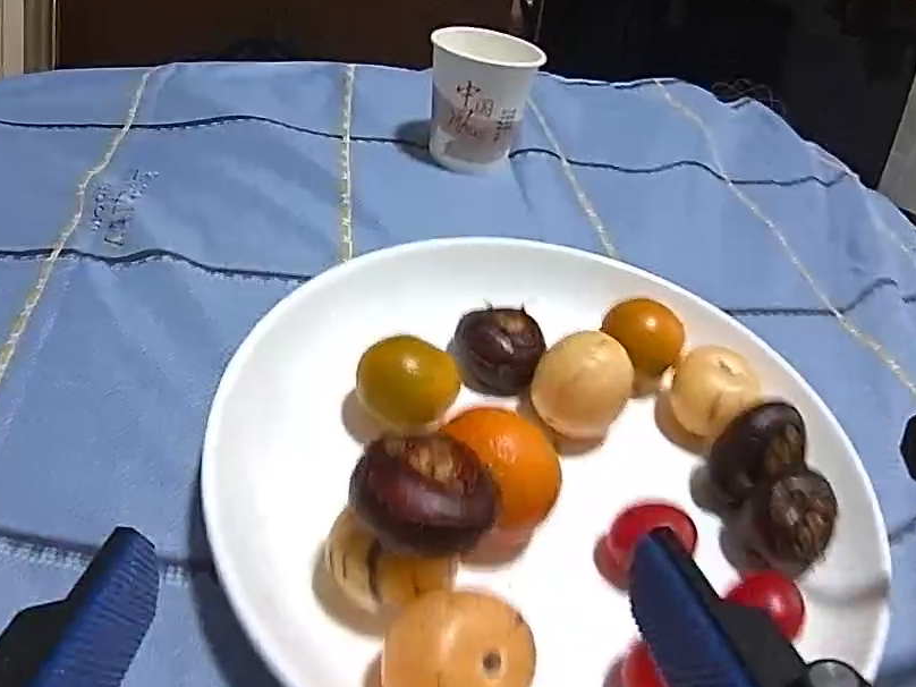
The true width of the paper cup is 6.1 cm.
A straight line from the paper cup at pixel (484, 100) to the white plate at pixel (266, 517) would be 29.8 cm long.
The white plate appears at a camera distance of 21.4 cm.
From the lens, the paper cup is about 40.5 cm away.
